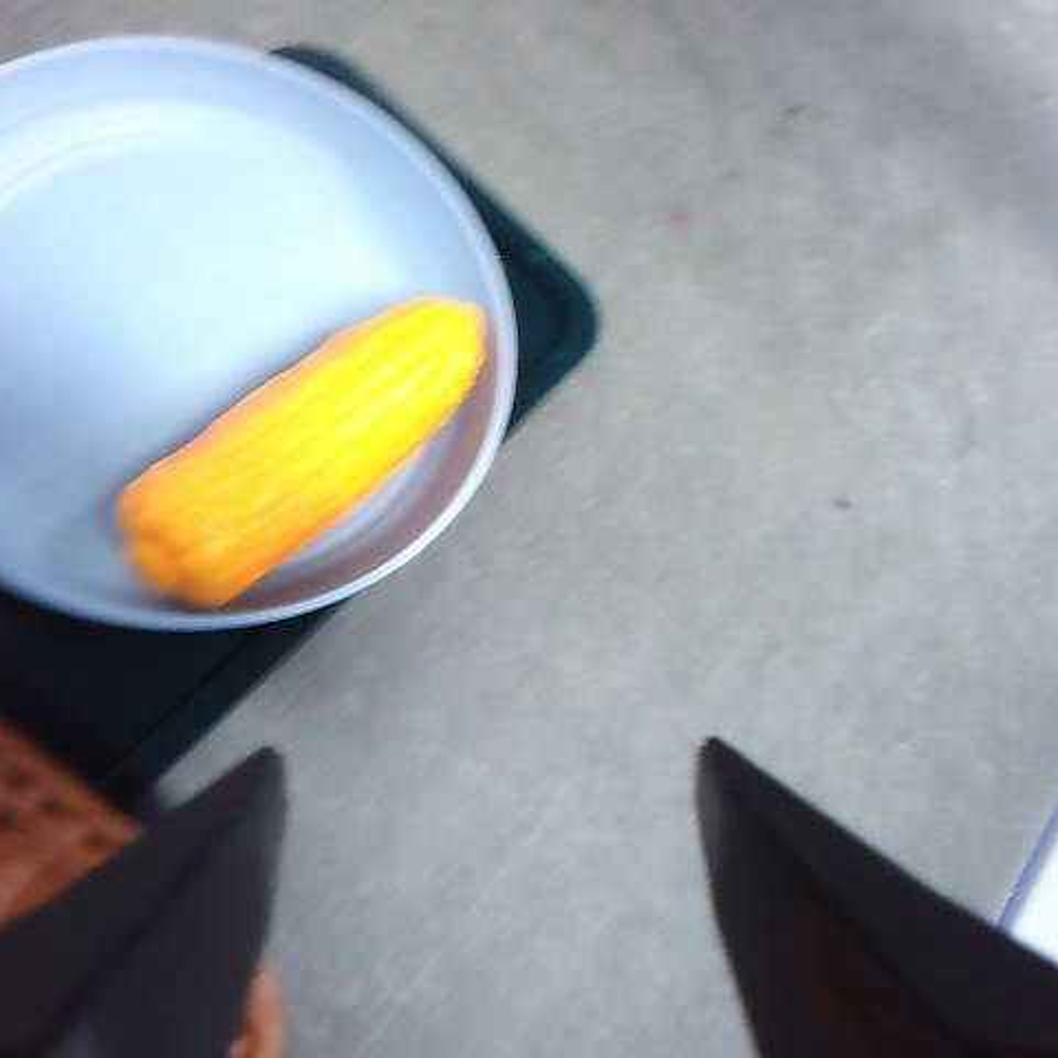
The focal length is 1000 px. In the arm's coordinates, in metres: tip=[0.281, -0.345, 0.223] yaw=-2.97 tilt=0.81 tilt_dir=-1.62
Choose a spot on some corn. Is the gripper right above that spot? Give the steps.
Corn: at (305, 448)
Spot straight below the gripper: (353, 898)
Gap right in the image ≈ -0.025 m
Gap up in the image ≈ 0.120 m
Image right, in the arm's axes = (cos(yaw), sin(yaw)) = (cos(-2.97), sin(-2.97)) = (-0.985, -0.171)
Image up, in the arm's axes = (-sin(yaw), cos(yaw)) = (0.171, -0.985)
Move = gap right * image right + gap up * image up = -0.025 * (-0.985, -0.171) + 0.120 * (0.171, -0.985) = (0.045, -0.114) m
Target = tip + move = (0.281, -0.345) + (0.045, -0.114) = (0.326, -0.459) m
Length of the move = sqrt(0.045^2 + (-0.114)^2) = 0.123 m
Lined up (within 0.02 m)? 0.123 >= 0.02, so no
